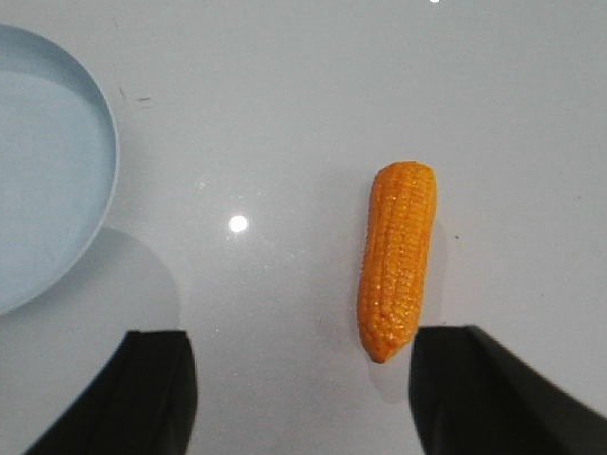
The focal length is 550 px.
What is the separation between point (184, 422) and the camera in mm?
104

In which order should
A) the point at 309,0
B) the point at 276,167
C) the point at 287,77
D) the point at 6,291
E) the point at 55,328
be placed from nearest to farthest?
1. the point at 6,291
2. the point at 55,328
3. the point at 276,167
4. the point at 287,77
5. the point at 309,0

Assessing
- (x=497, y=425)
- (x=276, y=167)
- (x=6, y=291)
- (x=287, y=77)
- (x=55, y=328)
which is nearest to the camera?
(x=497, y=425)

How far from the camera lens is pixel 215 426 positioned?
0.332 meters

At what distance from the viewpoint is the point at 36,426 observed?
0.336 metres

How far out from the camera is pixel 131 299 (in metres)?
0.374

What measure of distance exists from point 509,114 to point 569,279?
14.3 centimetres

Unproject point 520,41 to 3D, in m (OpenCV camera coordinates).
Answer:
(0.186, -0.160, 0.482)

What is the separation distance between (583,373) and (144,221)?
30.5cm

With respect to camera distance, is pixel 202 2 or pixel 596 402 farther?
pixel 202 2

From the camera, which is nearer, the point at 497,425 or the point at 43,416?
the point at 497,425

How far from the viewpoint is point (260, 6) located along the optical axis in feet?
1.710

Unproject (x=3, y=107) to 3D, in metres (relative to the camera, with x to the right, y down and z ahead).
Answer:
(-0.193, -0.077, 0.355)

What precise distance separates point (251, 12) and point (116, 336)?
322 mm

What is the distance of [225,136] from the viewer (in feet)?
1.453

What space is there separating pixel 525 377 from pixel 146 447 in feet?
0.197

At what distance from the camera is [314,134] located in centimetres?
44.1

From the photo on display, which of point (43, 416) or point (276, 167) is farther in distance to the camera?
point (276, 167)

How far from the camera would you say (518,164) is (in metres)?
0.417

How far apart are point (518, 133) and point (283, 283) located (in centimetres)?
21.7

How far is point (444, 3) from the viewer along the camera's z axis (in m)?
0.511

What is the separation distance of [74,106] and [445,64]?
29.8 cm

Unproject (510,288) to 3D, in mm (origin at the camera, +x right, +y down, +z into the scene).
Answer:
(135, 40, 368)
